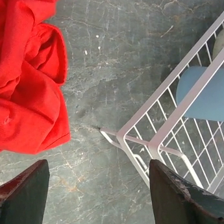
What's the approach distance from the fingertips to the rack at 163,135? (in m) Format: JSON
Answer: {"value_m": 0.089}
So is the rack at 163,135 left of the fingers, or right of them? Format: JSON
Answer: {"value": "right"}
